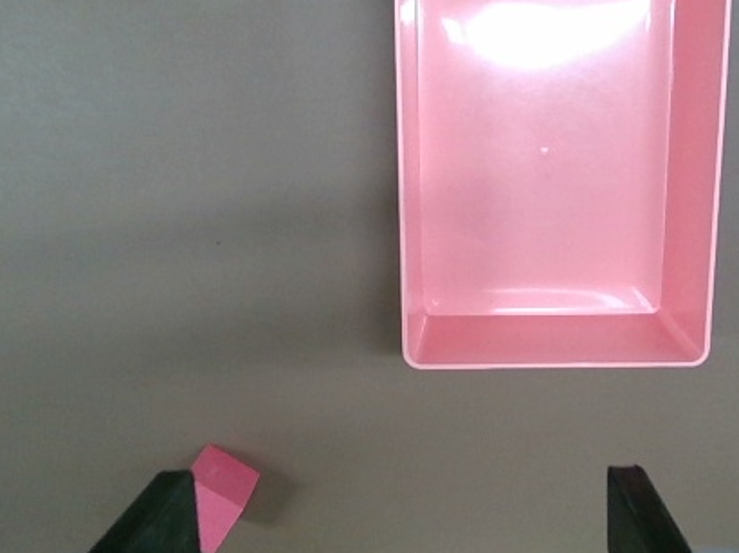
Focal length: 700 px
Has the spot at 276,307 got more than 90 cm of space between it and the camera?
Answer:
no
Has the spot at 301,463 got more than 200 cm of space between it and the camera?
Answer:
no
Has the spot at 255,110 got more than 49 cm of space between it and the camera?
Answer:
yes
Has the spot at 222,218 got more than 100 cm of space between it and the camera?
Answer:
no
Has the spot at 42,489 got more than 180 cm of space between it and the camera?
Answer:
no
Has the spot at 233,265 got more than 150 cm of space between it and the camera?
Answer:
no
